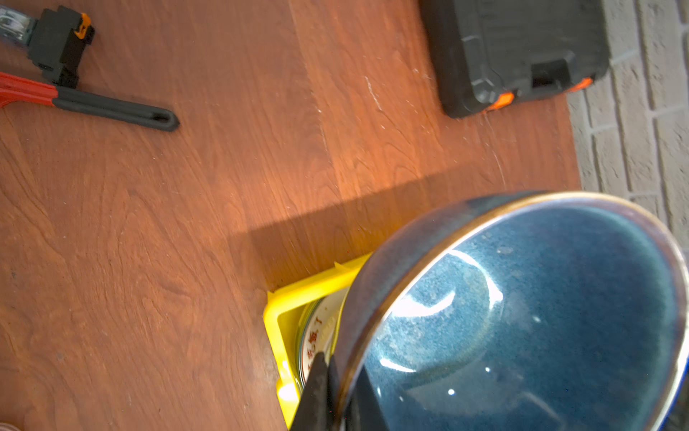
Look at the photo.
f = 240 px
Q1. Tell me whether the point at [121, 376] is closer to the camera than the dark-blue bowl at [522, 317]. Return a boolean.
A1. False

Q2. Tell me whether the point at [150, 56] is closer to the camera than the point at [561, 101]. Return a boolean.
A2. True

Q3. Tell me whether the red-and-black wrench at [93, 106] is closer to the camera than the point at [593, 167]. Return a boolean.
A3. True

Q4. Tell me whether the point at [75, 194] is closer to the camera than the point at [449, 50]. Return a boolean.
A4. True

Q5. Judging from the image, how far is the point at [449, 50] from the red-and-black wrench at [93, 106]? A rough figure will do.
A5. 48 cm.

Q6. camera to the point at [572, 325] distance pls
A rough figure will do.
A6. 12 cm.

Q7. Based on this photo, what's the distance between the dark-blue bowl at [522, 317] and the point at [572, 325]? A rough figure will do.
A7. 2 cm.

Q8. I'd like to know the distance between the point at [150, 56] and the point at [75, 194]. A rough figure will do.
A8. 17 cm.

